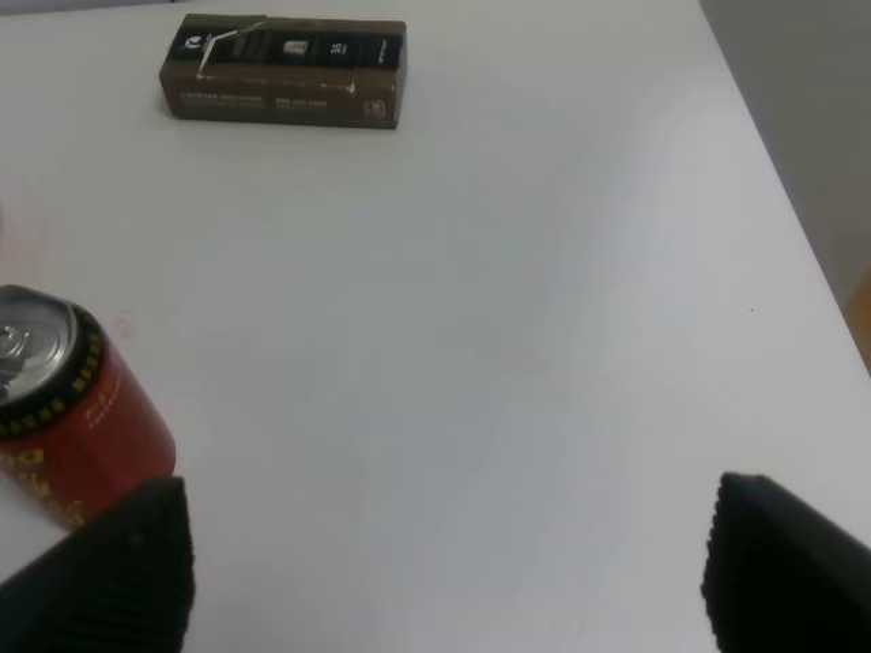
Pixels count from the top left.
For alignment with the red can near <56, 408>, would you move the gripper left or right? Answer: left
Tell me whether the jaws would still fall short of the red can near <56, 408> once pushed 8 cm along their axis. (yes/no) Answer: yes
